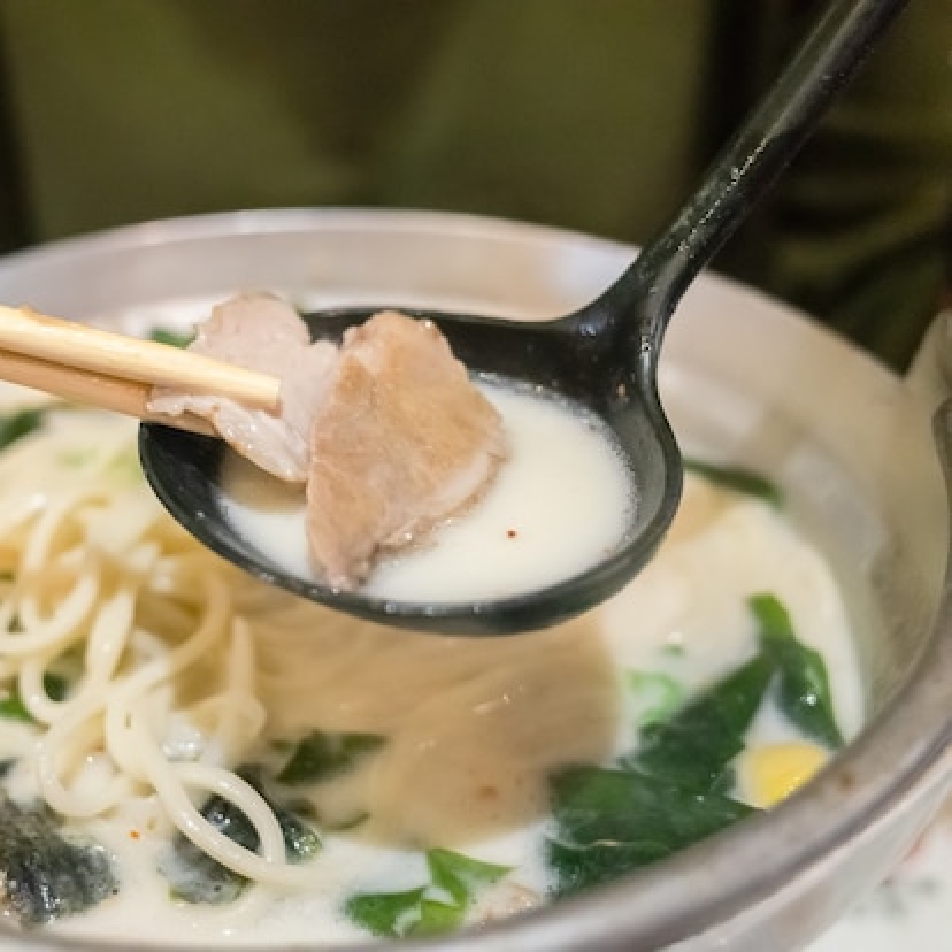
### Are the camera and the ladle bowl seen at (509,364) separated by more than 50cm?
nope

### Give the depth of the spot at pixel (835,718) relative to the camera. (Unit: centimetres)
35.9cm

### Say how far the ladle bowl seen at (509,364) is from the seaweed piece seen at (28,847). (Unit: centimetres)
11.5cm

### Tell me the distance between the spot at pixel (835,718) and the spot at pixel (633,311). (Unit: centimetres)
7.4cm

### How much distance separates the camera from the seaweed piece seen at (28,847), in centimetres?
33.9cm

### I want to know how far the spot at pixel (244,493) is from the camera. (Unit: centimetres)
35.2cm

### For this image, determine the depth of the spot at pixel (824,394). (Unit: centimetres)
40.1cm

